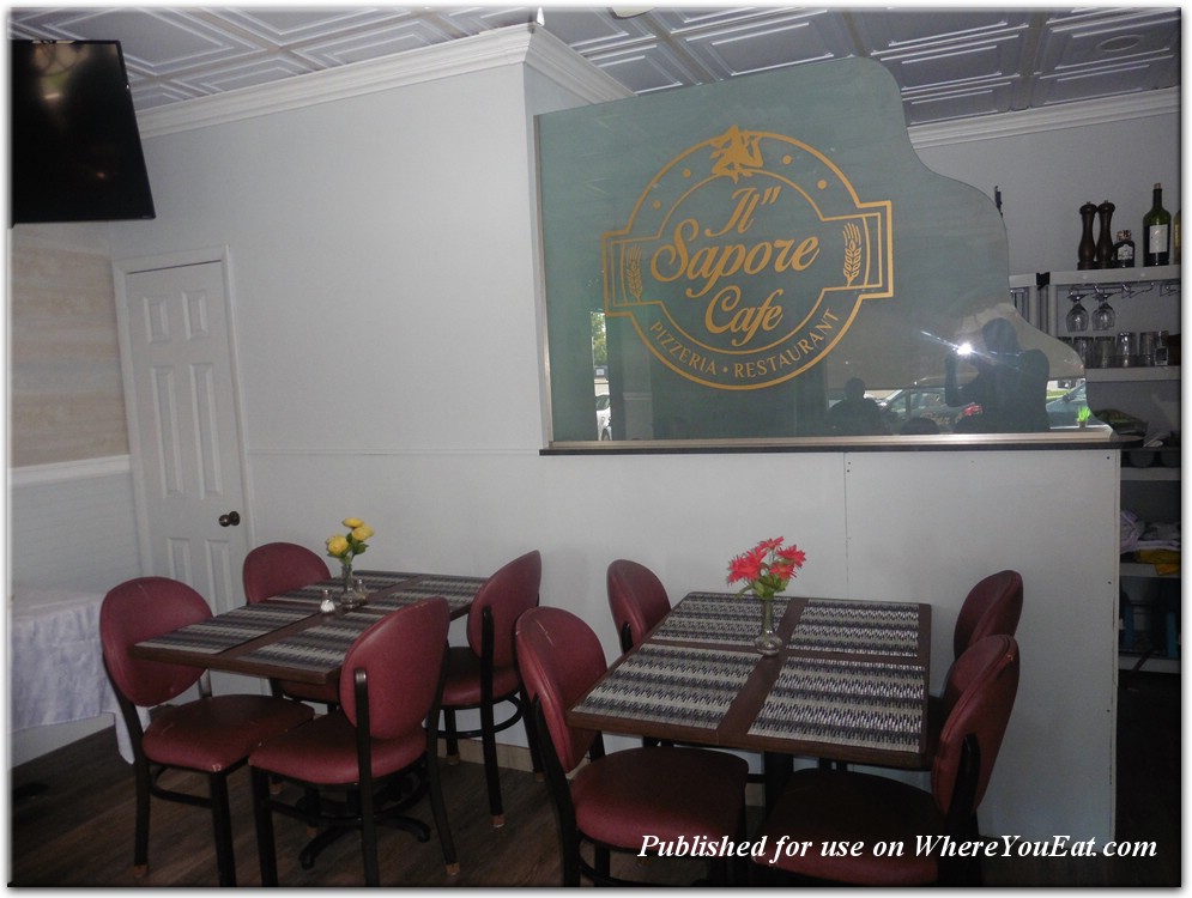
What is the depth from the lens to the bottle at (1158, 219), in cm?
353.7
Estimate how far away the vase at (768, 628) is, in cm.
216.2
